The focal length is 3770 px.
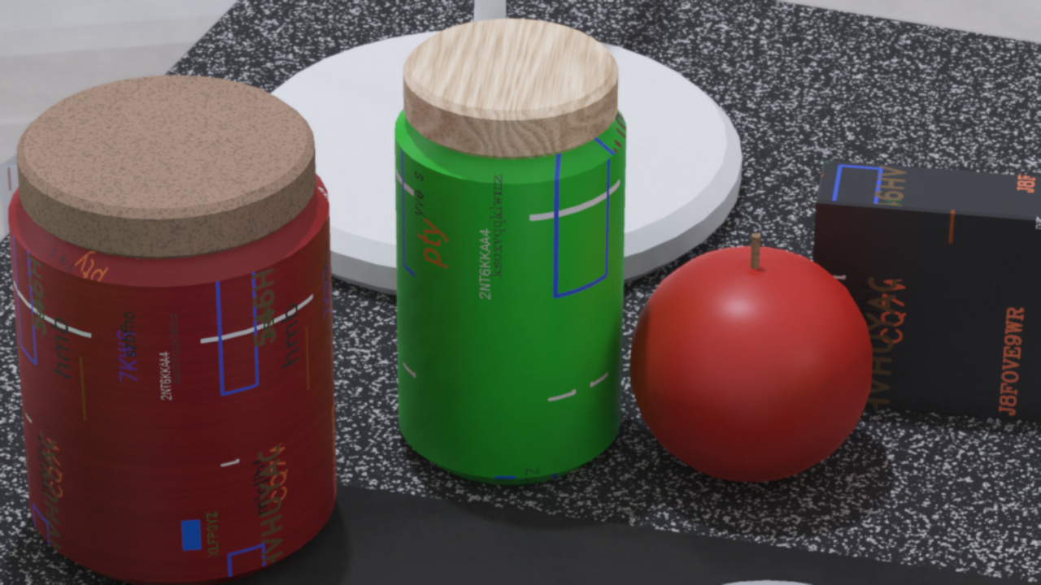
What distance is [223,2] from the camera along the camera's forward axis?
7.168 feet

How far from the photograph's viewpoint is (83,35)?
216.2 cm

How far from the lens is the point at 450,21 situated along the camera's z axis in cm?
132.5

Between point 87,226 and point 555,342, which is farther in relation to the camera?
point 555,342

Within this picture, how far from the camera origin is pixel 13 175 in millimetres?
2274

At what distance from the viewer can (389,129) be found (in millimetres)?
1217

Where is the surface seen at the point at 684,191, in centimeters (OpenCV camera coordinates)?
(5.1, -3.2, 118.2)

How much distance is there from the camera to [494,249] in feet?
3.361

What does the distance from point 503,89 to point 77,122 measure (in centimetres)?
11.5

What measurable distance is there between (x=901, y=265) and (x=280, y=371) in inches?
7.68

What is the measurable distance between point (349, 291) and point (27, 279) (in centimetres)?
19.2

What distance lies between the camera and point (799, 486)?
1.070 meters

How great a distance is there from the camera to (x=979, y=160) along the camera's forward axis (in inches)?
48.75

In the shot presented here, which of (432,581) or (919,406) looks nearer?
(432,581)

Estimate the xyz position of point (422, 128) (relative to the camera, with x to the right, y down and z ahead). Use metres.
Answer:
(-0.027, -0.044, 1.022)

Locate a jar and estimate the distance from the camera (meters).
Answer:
(174, 329), 0.972 meters

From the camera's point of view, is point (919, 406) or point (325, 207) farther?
point (919, 406)

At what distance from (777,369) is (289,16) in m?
0.352
